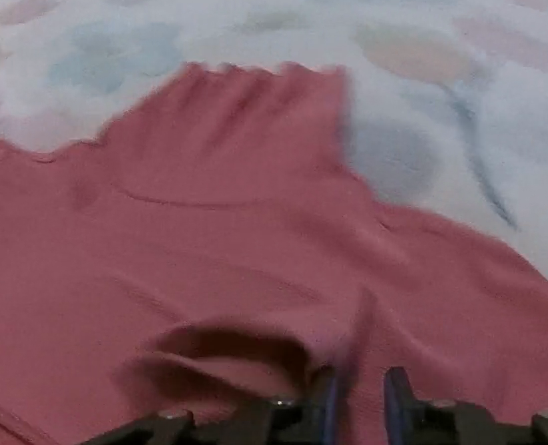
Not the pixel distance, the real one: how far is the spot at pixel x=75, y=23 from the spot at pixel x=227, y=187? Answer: 15.0 inches
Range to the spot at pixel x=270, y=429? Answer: 3.4 inches
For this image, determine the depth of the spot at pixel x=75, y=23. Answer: 20.0 inches
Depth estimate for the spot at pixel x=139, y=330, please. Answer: 8.1 inches
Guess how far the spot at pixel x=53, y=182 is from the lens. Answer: 11.9 inches
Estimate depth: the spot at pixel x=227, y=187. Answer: 10.4 inches
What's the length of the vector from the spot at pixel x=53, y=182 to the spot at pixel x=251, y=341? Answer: 7.9 inches
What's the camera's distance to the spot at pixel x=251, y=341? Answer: 6.7 inches
